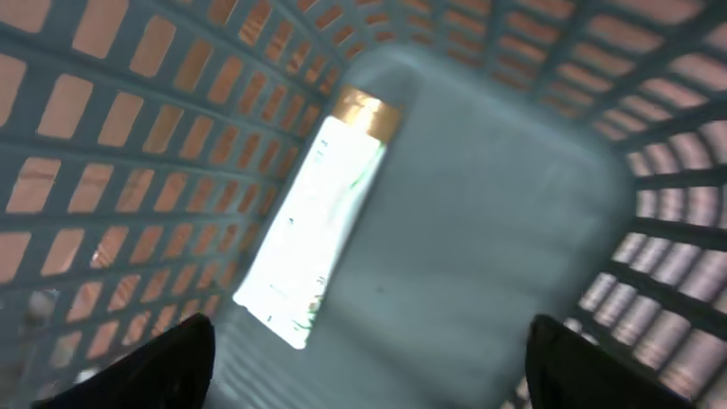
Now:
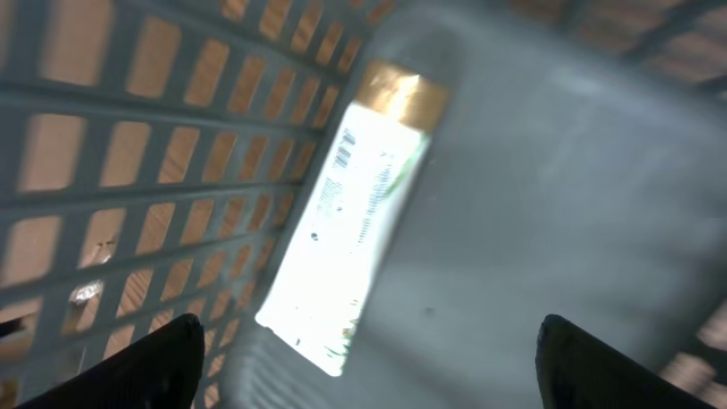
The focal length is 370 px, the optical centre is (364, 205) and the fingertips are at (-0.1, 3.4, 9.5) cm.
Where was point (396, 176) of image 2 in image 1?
[360, 173]
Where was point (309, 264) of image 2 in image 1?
[284, 244]
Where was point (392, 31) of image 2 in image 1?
[363, 66]
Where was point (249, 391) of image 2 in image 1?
[221, 368]
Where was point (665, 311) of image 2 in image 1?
[554, 288]
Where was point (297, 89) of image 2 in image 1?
[286, 101]
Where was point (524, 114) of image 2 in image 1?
[458, 133]
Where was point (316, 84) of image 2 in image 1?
[301, 101]
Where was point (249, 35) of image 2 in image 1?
[258, 57]
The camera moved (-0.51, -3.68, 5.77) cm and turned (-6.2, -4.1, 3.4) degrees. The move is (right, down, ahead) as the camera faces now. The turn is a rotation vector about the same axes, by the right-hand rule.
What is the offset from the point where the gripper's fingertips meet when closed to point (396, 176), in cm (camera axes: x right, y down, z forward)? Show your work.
Match in image 1: (360, 173)
Lens distortion: small
Without the rotation = (360, 173) rotated by (6.2, 4.1, -3.4) degrees = (384, 132)
Shift in y = 132 - 176 = -44 px
Pixels from centre = 132 - 205 = -73 px
Depth = (focal length * move down - pixels from centre * move ahead) / shift = (370 * (-3.68) - (-73) * 5.77) / (-44) = (-1361.6 - (-421.21)) / (-44) = -940.39 / (-44) = 21.4 cm
Right of the camera = (x - centre x) * depth / focal length = (396 - 364) * 21.4 / 370 = 1.9 cm
Down from the camera = (y - centre y) * depth / focal length = (176 - 205) * 21.4 / 370 = -1.7 cm
From the fingertips = (right, down, depth) - fingertips = (1.9, -1.7, 21.4) - (-0.1, 3.4, 9.5) = (2.0, -5.1, 11.9) cm
Would closing now pinch that exact spot? no
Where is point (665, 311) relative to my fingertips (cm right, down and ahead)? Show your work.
Match in image 1: (554, 288)
Lens distortion: small
Without the rotation = (554, 288) rotated by (6.2, 4.1, -3.4) degrees = (589, 237)
Shift in x = 589 - 665 = -76 px
Pixels from centre = 589 - 364 = 225 px
Depth = (focal length * move right - pixels from centre * move ahead) / shift = (370 * (-0.51) - 225 * 5.77) / (-76) = (-188.7 - 1298.25) / (-76) = -1486.95 / (-76) = 19.6 cm
Right of the camera ≈ 16.1 cm
Down from the camera ≈ 5.7 cm
From the fingertips = (right, down, depth) - fingertips = (16.1, 5.7, 19.6) - (-0.1, 3.4, 9.5) = (16.2, 2.3, 10.1) cm
Would closing now pinch that exact spot? no
